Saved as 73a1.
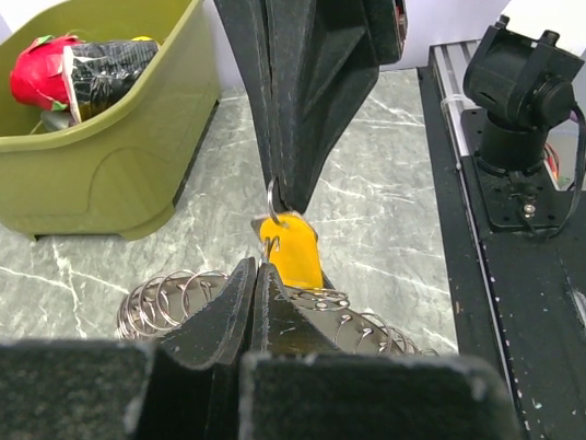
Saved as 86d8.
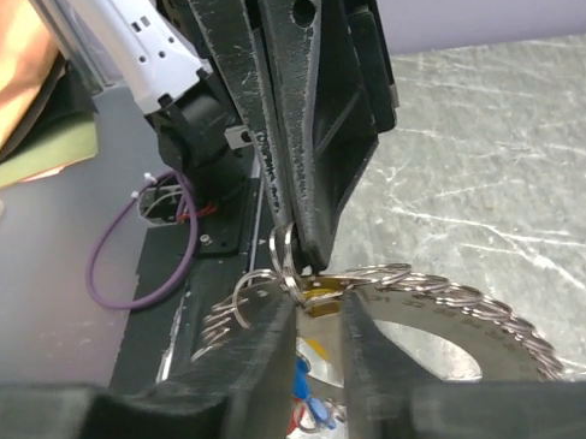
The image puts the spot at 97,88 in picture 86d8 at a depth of 79.3 cm.
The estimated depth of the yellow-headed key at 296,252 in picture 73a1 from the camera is 16.6 cm.
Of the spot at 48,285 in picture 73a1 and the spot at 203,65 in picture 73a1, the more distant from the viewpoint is the spot at 203,65 in picture 73a1.
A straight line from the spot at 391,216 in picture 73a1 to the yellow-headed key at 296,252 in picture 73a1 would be 31.8 cm long.
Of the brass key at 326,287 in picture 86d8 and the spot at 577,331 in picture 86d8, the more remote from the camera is the spot at 577,331 in picture 86d8.
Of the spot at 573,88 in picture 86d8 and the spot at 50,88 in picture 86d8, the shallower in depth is the spot at 573,88 in picture 86d8.
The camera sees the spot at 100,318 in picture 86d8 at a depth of 50.3 cm.
